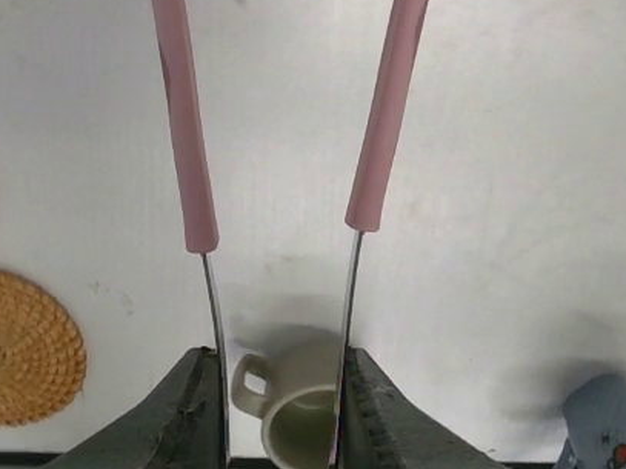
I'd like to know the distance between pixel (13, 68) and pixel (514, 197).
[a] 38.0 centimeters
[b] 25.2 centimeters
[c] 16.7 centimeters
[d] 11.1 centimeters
b
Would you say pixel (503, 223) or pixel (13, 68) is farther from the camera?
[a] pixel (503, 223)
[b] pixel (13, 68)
a
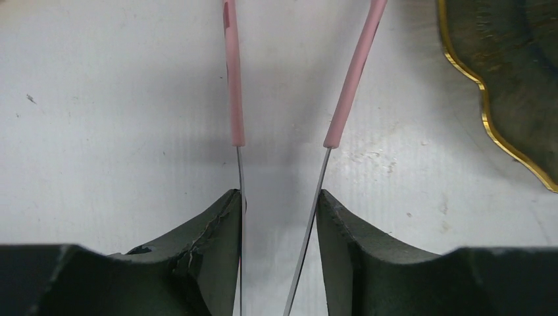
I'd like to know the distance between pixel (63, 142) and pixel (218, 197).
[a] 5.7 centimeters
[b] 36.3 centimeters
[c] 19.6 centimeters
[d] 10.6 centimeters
d
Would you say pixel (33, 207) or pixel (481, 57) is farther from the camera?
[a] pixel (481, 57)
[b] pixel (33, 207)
b
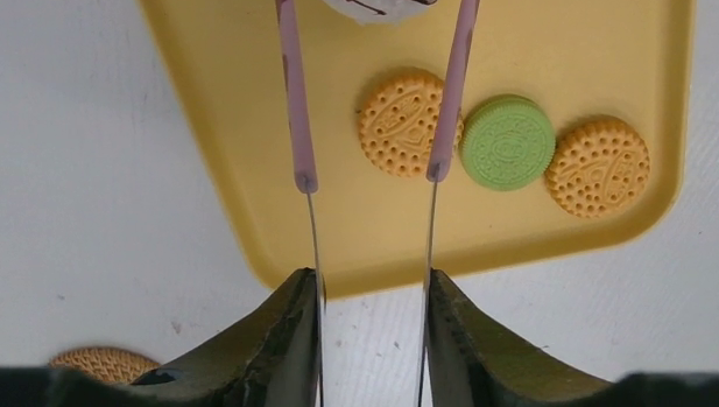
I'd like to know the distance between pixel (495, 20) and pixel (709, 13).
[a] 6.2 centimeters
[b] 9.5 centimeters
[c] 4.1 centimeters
b
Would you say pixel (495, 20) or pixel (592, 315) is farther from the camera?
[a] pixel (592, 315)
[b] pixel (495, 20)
a
